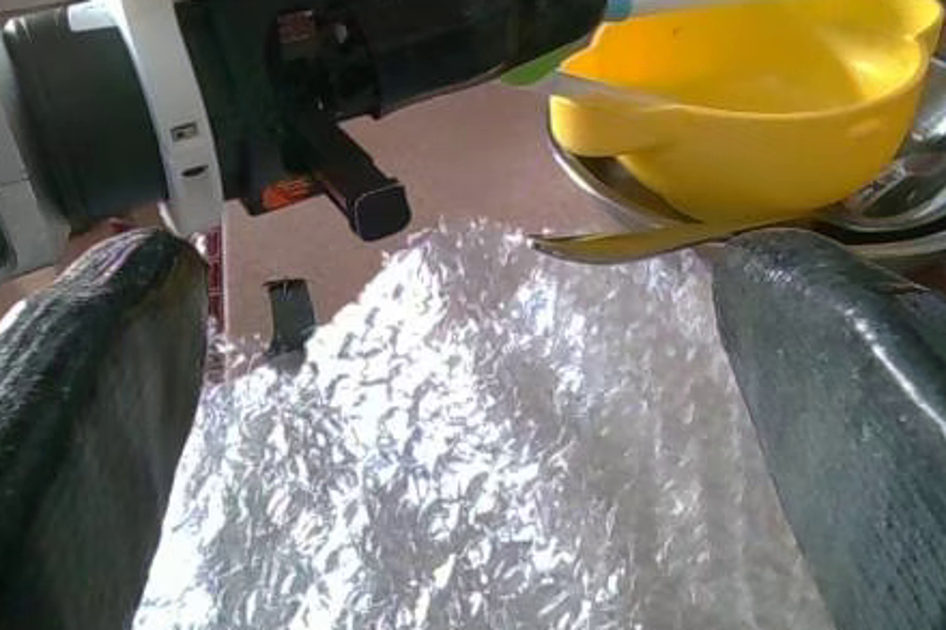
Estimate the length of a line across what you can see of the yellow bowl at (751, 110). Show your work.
Real size ≈ 11.0 cm
Edges: (558, 140), (921, 84)
Size in pixels = sqrt((921 - 558)^2 + (140 - 84)^2) = 367 px
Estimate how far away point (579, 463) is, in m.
0.184
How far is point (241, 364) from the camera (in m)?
0.241
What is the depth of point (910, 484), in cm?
6.3
